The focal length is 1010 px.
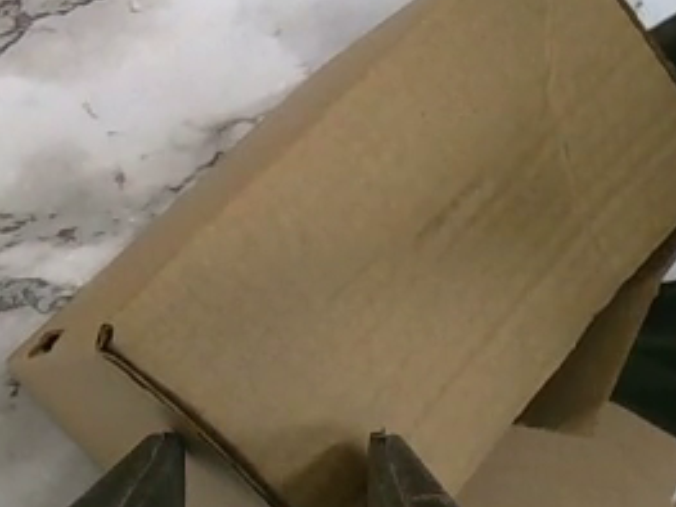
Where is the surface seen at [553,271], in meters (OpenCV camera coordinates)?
(0.036, 0.003, 0.169)

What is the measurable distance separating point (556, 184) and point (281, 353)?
58 mm

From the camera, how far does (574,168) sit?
172mm

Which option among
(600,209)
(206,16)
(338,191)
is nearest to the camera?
(338,191)

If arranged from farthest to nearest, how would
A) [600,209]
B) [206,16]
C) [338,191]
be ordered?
[206,16] > [600,209] > [338,191]

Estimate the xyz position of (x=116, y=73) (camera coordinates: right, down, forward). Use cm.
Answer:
(-5.4, -4.3, 24.8)

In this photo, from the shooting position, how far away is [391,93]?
6.18 inches

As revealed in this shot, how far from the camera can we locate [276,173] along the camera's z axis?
14.6cm

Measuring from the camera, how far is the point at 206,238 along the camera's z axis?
0.461 ft

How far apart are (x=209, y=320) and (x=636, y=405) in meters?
0.11

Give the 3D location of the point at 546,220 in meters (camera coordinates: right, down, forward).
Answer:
(0.034, -0.005, 0.169)

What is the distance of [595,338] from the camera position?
176 millimetres

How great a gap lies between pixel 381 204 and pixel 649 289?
2.19 inches

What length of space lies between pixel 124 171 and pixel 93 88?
0.02 meters

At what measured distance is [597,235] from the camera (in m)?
0.17

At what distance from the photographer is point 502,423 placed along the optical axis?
0.530ft

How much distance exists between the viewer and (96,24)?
0.25m

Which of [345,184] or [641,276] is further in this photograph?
[641,276]

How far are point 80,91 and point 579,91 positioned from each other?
0.12 metres

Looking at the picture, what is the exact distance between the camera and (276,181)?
146 millimetres

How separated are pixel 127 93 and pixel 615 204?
0.13m

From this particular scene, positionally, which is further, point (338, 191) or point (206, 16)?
point (206, 16)
